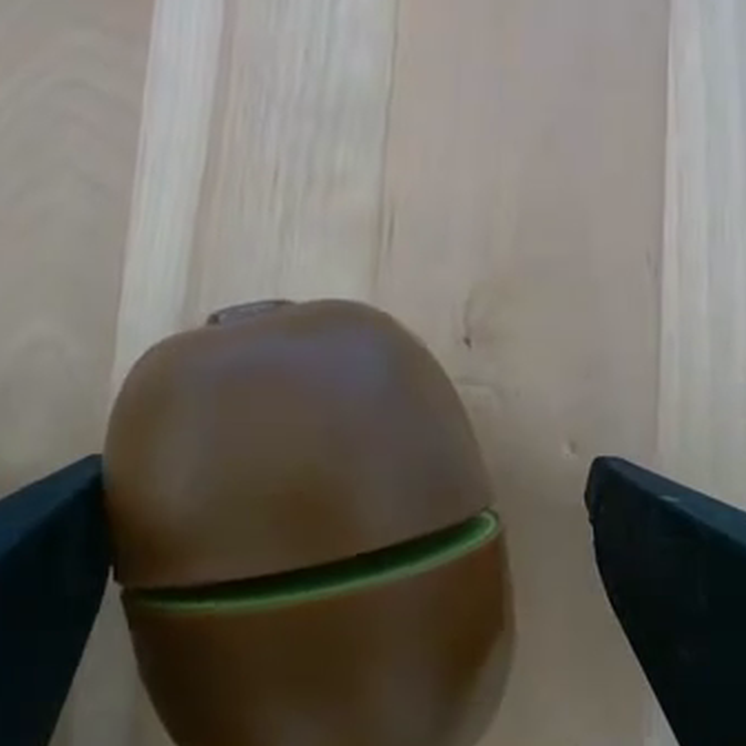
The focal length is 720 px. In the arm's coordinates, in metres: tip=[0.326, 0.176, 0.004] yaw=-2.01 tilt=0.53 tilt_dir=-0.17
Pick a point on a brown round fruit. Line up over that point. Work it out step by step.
Brown round fruit: pixel (297, 514)
Spot straight below the gripper: (358, 487)
Error right in the image ≈ -0.005 m
Error up in the image ≈ -0.003 m
Image right, in the arm's axes = (cos(yaw), sin(yaw)) = (cos(-2.01), sin(-2.01)) = (-0.425, -0.905)
Image up, in the arm's axes = (-sin(yaw), cos(yaw)) = (0.905, -0.425)
Move = error right × image right + error up × image up = -0.005 × (-0.425, -0.905) + (-0.003) × (0.905, -0.425) = (-0.001, 0.006) m
Goal = tip + move = (0.326, 0.176) + (-0.001, 0.006) = (0.325, 0.182) m
Distance to move = √((-0.001)² + 0.006²) = 0.006 m
Lined up already (within 0.02 m)? 0.006 < 0.02, so yes
